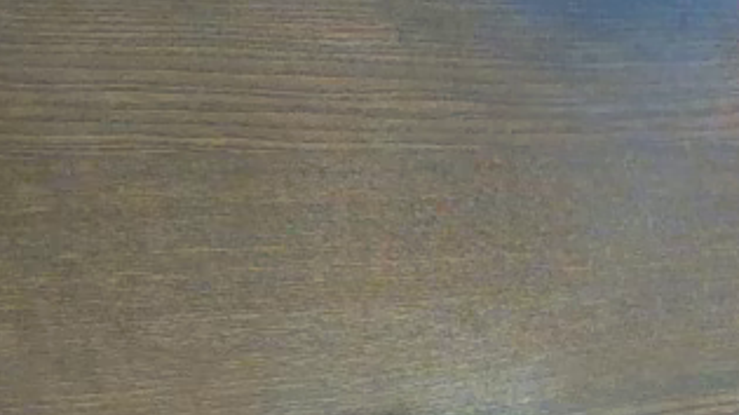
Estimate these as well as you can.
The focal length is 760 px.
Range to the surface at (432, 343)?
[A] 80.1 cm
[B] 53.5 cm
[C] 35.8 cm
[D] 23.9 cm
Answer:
[C] 35.8 cm
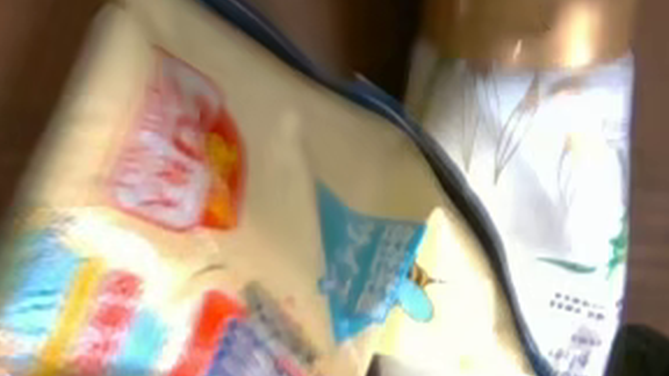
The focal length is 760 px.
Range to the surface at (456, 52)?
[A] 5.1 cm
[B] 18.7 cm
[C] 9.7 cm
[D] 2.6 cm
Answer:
[B] 18.7 cm
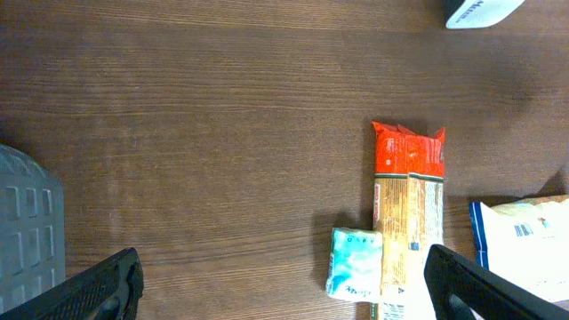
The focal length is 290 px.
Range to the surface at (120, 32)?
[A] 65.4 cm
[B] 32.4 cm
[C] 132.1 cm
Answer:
[B] 32.4 cm
